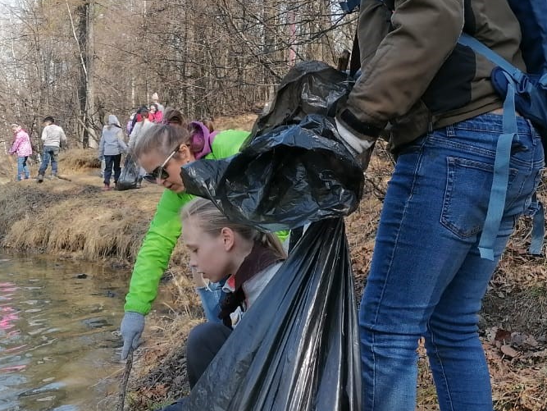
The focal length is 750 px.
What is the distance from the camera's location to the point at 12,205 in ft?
52.3

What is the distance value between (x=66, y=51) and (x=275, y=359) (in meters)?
24.3

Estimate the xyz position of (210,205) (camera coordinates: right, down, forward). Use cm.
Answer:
(-22, 0, 260)

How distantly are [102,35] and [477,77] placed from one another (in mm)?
22831

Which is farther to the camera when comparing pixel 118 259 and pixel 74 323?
pixel 118 259

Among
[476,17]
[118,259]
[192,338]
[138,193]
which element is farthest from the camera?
[138,193]

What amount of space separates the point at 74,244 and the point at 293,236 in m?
11.2

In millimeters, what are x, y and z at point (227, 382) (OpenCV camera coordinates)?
(-115, 448, 1913)

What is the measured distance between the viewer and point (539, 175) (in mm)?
1953

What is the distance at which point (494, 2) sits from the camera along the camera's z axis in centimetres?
186

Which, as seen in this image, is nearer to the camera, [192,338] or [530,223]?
[192,338]

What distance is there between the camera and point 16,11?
2404cm

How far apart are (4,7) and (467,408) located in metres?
25.5

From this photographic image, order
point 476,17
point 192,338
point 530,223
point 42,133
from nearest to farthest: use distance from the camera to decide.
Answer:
1. point 476,17
2. point 192,338
3. point 530,223
4. point 42,133

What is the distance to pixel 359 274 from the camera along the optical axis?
5765 mm

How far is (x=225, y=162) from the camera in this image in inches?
78.0

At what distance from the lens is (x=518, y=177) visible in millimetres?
1868

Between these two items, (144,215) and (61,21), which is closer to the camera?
(144,215)

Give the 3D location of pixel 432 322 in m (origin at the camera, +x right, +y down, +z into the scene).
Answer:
(0.44, 0.33, 2.07)

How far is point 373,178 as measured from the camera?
7.31 metres

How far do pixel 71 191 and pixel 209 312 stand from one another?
13.5 meters

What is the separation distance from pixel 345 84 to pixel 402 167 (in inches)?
12.0

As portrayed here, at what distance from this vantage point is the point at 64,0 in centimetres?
2095
